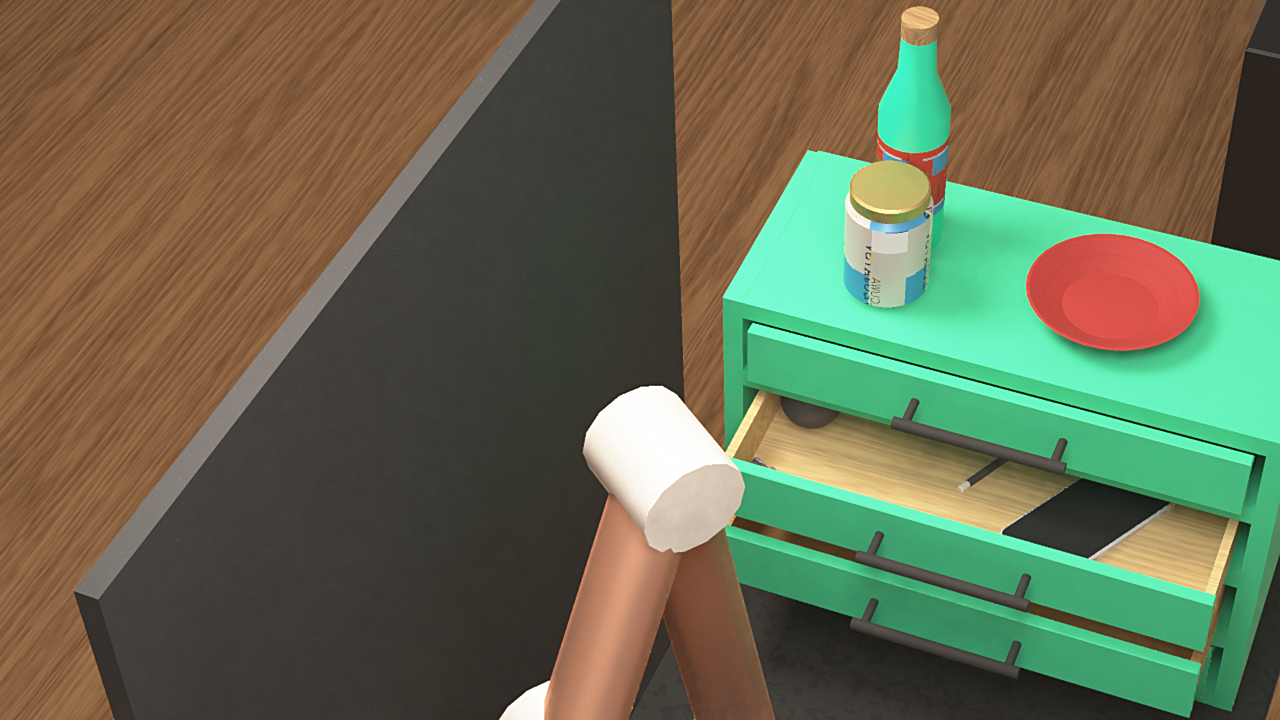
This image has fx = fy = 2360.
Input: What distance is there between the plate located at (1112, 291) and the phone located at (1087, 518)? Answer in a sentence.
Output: The real-world distance between the plate located at (1112, 291) and the phone located at (1087, 518) is approximately 0.20 m.
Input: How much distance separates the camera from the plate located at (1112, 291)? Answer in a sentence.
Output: The camera sees the plate located at (1112, 291) at a depth of 1.99 m.
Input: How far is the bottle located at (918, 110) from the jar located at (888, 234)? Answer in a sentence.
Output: A straight line from the bottle located at (918, 110) to the jar located at (888, 234) would be 0.11 m long.
